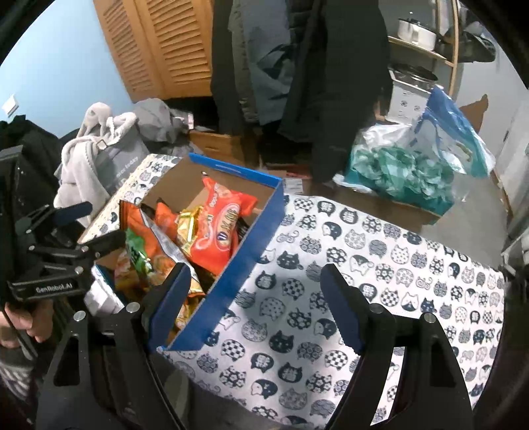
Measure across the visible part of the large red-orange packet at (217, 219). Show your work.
True span ≈ 12.1 cm
Edge pixels: (197, 264), (230, 190)
Span in pixels = √((230 - 197)² + (264 - 190)²) = 81 px
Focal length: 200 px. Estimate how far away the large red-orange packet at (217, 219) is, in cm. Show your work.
Depth = focal length × true span / span in pixels = 200 × 12.1 / 81 = 29.9 cm
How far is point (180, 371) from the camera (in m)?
0.252
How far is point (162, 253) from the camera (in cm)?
24.2
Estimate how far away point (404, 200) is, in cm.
44.3
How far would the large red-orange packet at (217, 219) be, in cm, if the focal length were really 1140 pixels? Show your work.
Depth = focal length × true span / span in pixels = 1140 × 12.1 / 81 = 170.3 cm
